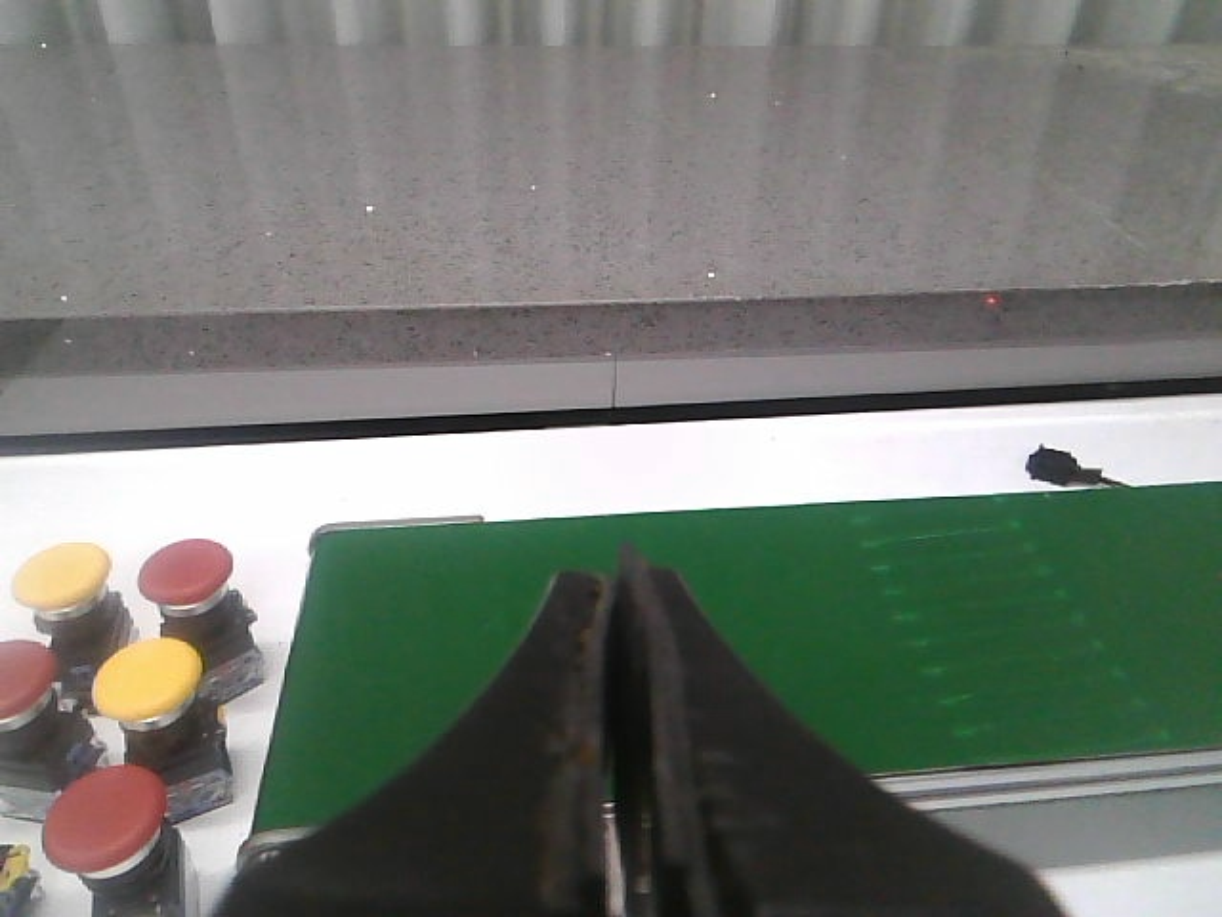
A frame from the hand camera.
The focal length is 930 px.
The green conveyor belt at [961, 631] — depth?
39.6 cm
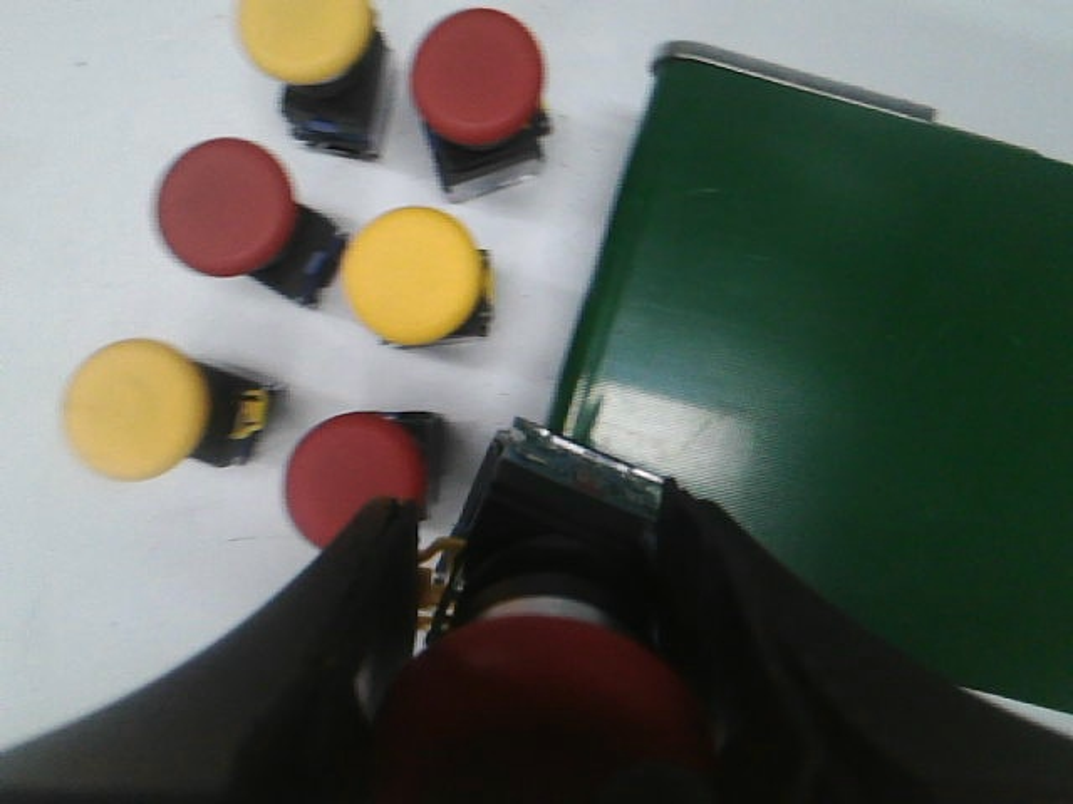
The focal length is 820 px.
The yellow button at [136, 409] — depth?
22.2 cm
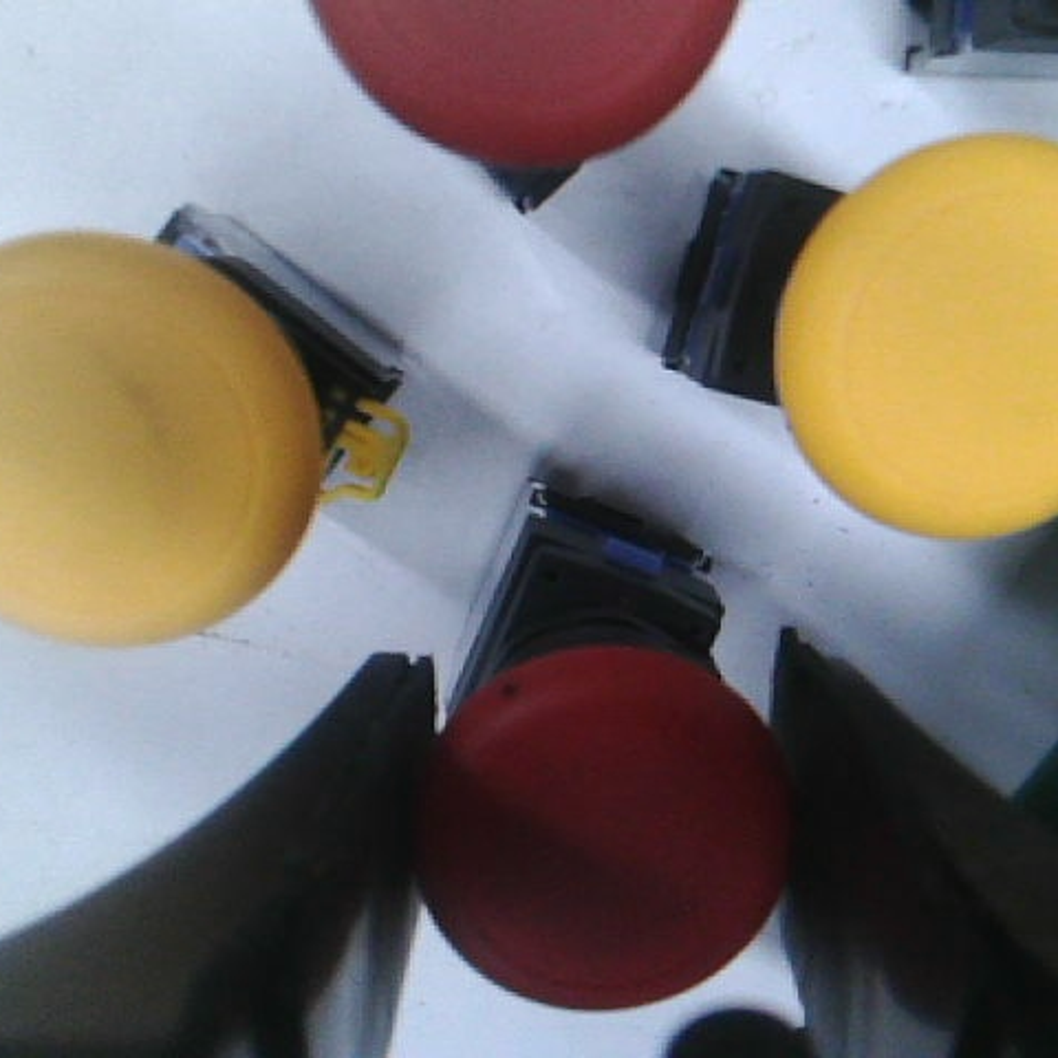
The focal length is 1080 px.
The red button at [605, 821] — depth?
11.0 cm
